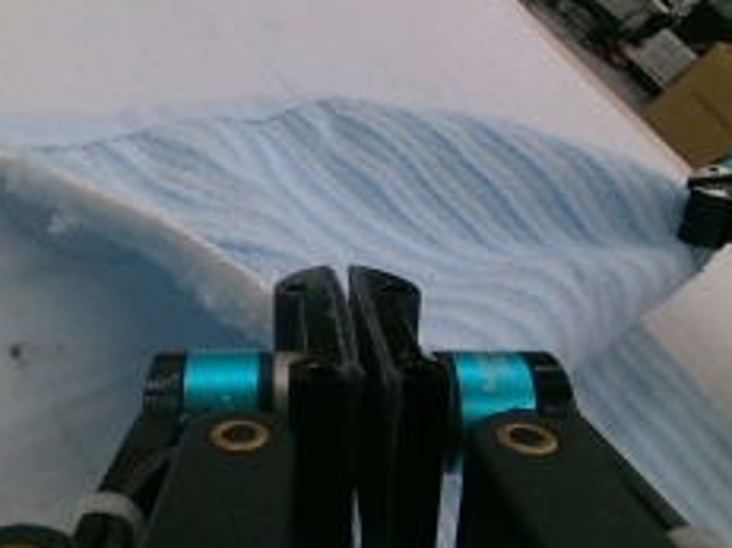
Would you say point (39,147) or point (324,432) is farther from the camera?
point (39,147)

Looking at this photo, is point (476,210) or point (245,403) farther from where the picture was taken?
point (476,210)

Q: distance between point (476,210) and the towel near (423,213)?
about 1.9 centimetres

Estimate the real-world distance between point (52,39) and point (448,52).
about 25.3 centimetres

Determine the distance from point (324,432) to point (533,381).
about 2.6 centimetres

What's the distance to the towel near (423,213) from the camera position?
about 25.6 centimetres

